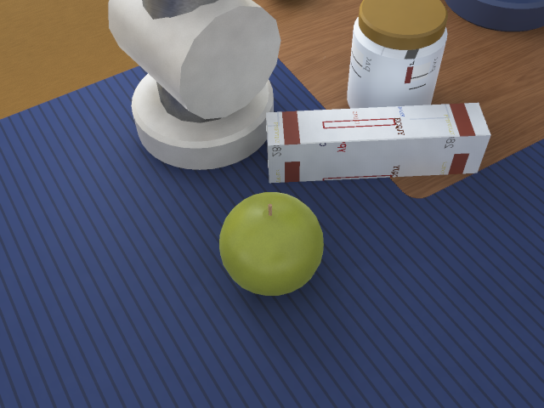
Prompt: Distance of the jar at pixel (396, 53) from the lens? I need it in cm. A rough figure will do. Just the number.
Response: 50

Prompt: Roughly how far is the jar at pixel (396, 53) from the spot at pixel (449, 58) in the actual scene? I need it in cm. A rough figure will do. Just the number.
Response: 16

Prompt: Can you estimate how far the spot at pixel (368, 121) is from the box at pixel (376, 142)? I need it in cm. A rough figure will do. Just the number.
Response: 2

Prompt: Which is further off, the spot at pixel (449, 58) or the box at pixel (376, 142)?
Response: spot at pixel (449, 58)

